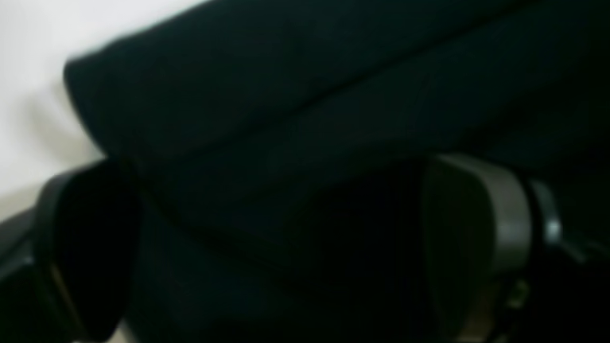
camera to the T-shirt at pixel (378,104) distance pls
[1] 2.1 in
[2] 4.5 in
[2] 4.5 in

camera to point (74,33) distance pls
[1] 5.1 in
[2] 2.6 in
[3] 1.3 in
[1] 5.1 in

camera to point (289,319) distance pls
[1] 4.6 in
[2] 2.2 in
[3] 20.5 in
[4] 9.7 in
[1] 4.6 in

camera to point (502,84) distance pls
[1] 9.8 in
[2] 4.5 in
[2] 4.5 in

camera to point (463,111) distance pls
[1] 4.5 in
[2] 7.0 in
[1] 4.5 in

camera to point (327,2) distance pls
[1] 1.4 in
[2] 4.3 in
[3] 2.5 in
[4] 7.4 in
[2] 4.3 in

